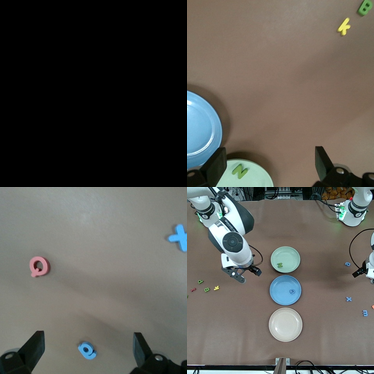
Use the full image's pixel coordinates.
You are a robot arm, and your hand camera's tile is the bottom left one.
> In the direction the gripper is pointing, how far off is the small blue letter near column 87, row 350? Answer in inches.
4.3 in
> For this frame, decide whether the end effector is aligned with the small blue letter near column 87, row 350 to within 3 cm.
No
